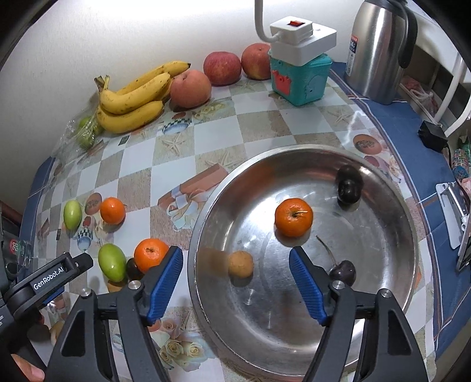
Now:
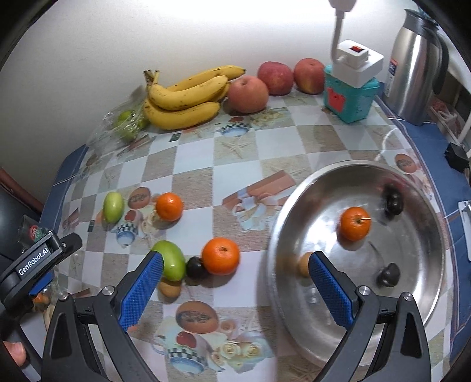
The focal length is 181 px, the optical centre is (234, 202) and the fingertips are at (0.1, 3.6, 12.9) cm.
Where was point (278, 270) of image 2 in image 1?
[202, 272]
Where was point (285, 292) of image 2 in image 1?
[213, 294]
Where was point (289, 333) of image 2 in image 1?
[219, 338]
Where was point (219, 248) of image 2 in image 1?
[146, 249]
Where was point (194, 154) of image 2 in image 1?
[137, 155]
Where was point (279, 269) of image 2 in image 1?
[202, 270]
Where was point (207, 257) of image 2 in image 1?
[138, 259]
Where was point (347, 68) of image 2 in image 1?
[285, 45]
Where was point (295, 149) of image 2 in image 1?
[233, 139]
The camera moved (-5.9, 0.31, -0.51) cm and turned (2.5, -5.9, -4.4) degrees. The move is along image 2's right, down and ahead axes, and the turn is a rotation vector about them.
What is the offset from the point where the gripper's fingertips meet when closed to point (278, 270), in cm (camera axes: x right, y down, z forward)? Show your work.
In image 1: (202, 272)
Lens distortion: too large to triangulate
Depth by eye ≈ 15.5 cm
Right of the camera ≈ 4.1 cm
Down from the camera ≈ 6.4 cm
Offset = (right, down, depth) - fingertips = (4.1, 6.4, 15.5) - (0.1, 3.6, 12.9) = (4.0, 2.8, 2.6) cm
Between the fingers? no
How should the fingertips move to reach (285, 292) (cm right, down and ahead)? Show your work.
In image 1: (213, 294)
Lens distortion: too large to triangulate
Depth by eye ≈ 15.0 cm
Right of the camera ≈ 4.8 cm
Down from the camera ≈ 8.5 cm
Offset = (right, down, depth) - fingertips = (4.8, 8.5, 15.0) - (0.1, 3.6, 12.9) = (4.7, 4.9, 2.1) cm
Between the fingers? no
